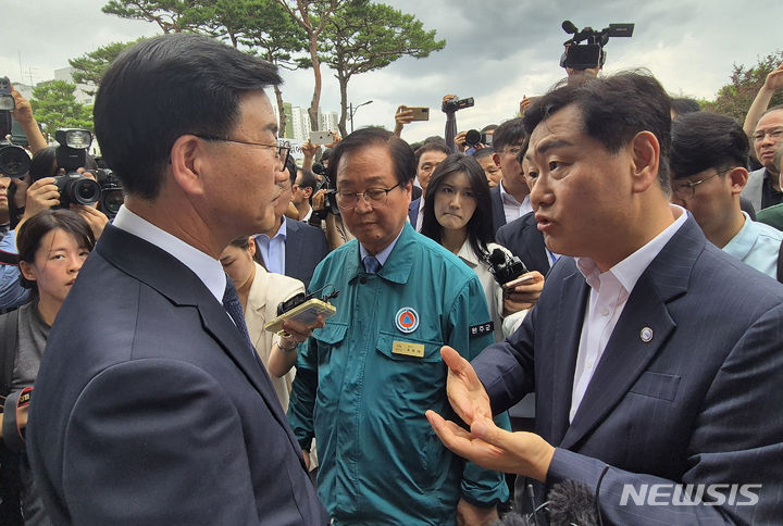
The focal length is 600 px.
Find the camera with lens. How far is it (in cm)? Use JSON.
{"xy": [71, 165], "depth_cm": 178.8}
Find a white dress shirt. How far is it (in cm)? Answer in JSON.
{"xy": [610, 304], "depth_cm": 89.3}
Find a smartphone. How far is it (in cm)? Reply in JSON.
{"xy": [302, 314], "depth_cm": 111.1}
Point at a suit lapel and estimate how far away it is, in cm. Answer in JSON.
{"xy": [638, 330], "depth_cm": 79.5}
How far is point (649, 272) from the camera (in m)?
0.818
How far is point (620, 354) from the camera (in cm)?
80.1
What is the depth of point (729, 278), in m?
0.756
